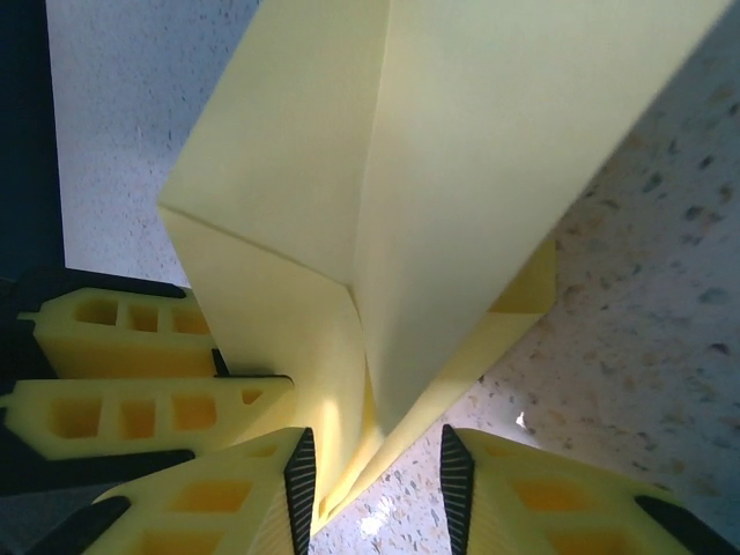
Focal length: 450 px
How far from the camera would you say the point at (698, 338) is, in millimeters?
Close to 72 millimeters.

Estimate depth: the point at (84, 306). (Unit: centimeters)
About 11.5 centimeters.

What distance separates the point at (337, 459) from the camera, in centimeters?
About 12.5 centimeters.

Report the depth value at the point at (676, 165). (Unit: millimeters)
It's 72 millimeters away.

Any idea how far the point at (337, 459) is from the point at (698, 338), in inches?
About 3.6 inches.

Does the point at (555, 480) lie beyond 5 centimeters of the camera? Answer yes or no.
yes

